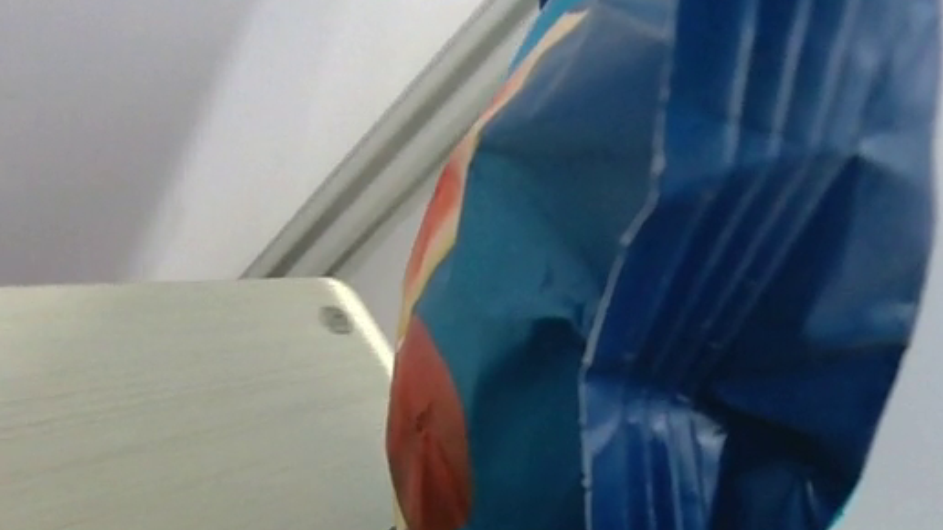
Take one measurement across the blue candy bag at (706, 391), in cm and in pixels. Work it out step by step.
Actual size ≈ 4.5 cm
Endpoints: (399, 345), (879, 417)
Size in pixels = sqrt((879 - 399)^2 + (417 - 345)^2) = 485 px
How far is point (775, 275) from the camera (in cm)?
6.3
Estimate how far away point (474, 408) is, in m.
0.07
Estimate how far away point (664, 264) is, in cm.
6.3
